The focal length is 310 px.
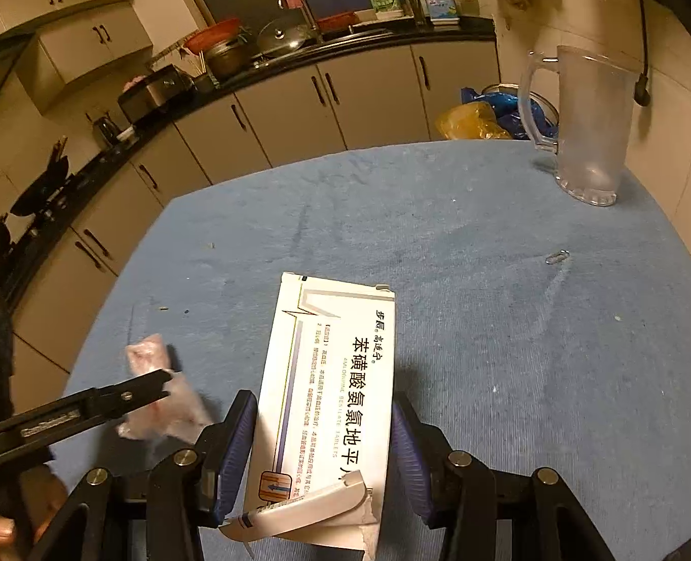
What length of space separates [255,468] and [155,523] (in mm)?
54

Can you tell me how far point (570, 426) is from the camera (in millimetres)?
130

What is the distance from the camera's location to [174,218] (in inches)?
16.20

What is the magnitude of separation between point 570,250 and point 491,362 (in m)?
0.130

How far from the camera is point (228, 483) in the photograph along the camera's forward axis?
6.7 centimetres

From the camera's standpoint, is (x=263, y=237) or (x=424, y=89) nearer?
(x=263, y=237)

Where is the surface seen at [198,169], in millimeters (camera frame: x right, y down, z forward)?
(-717, -575, 1363)

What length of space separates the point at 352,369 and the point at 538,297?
157 millimetres

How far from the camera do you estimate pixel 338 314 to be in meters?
0.127

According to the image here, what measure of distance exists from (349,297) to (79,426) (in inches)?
5.73

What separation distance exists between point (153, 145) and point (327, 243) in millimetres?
1257

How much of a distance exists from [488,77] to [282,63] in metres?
0.804

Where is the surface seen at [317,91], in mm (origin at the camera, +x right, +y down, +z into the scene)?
(-95, -768, 1086)

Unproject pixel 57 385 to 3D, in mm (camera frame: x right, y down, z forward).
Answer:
(-851, 284, 580)

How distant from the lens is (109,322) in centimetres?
29.6

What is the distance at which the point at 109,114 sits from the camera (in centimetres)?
120.2

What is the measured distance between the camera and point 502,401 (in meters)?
0.154

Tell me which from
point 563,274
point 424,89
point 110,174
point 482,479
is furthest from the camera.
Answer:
point 424,89

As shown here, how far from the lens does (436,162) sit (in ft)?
1.068

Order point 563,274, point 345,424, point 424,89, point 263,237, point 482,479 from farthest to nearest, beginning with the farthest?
point 424,89 → point 263,237 → point 563,274 → point 345,424 → point 482,479

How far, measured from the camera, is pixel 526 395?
152 millimetres

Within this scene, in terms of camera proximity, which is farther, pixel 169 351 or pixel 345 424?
pixel 169 351

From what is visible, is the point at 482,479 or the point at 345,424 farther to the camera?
the point at 345,424
